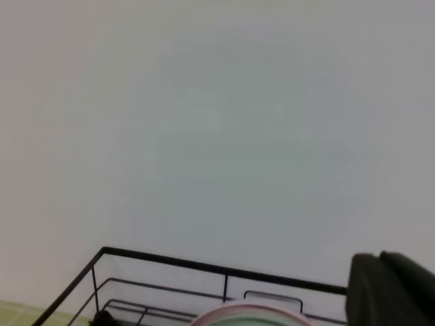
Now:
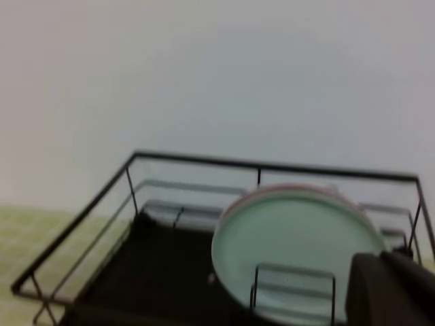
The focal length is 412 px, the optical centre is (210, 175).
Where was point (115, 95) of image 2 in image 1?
[89, 194]
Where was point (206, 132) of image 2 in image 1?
[176, 235]
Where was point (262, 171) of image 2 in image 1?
[229, 276]
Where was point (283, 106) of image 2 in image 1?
[251, 217]
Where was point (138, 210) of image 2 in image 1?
[99, 309]
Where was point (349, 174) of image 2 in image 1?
[312, 286]
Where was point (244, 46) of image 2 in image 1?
[217, 161]
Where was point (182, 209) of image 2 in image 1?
[146, 309]
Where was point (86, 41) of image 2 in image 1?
[67, 143]
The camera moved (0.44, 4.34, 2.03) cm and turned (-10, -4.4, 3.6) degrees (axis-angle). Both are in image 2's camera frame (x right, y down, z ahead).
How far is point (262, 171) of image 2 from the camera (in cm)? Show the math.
Same point in image 1: (229, 276)
Lens distortion: small
With the camera's turn undone = (229, 276) rotated by (10, 4.4, -3.6) degrees = (264, 200)
Parallax in y = 200 - 171 = 29 px
Pixels from centre = 200 - 175 = 25 px
Depth = (focal length × move down - pixels from centre × move ahead) / parallax = (412 × 4.34 - 25 × 2.03) / 29 = (1788.08 - 50.75) / 29 = 1737.33 / 29 = 59.9 cm
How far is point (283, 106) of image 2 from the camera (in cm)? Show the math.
Same point in image 1: (251, 217)
Lens distortion: small
With the camera's turn undone = (251, 217) rotated by (10, 4.4, -3.6) degrees = (284, 141)
Parallax in y = 141 - 106 = 35 px
Pixels from centre = 141 - 175 = -34 px
Depth = (focal length × move down - pixels from centre × move ahead) / parallax = (412 × 4.34 - (-34) × 2.03) / 35 = (1788.08 - (-69.02)) / 35 = 1857.1 / 35 = 53.1 cm
